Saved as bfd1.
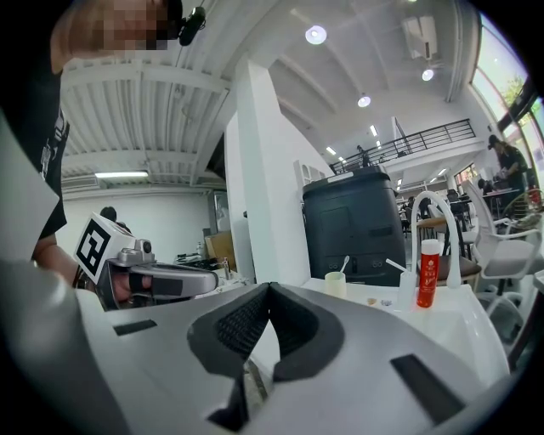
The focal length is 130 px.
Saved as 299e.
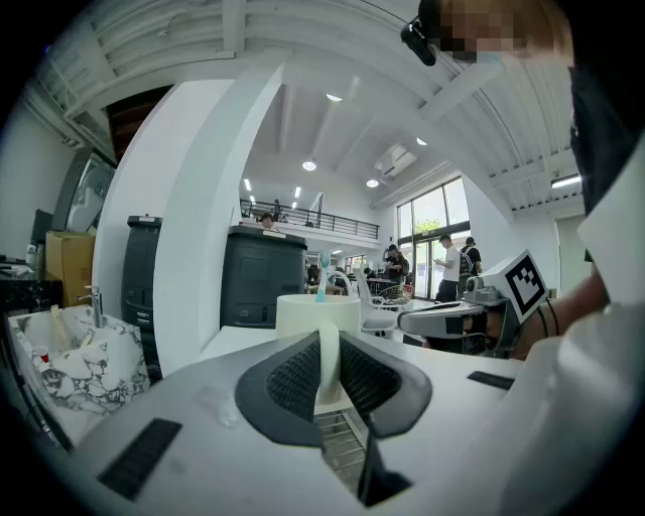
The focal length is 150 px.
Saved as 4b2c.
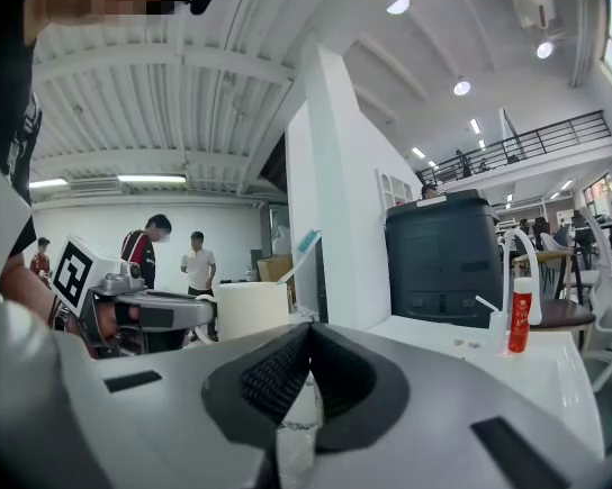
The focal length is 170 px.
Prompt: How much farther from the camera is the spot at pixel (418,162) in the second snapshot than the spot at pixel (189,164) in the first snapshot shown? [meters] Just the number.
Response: 2.00

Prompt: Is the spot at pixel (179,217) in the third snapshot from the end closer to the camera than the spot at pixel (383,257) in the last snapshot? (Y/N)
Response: N

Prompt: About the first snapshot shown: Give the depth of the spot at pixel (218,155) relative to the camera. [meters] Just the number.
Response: 2.36

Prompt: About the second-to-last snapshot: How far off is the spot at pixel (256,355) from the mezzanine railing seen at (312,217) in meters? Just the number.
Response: 6.57

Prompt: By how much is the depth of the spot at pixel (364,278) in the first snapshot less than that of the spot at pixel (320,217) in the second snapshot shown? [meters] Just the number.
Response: 5.81

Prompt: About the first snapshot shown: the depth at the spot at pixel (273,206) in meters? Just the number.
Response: 0.58

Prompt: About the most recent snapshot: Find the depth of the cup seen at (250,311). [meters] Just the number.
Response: 0.17

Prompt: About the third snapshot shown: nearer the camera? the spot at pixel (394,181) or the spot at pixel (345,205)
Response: spot at pixel (345,205)

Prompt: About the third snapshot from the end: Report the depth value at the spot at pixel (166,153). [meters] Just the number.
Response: 1.95

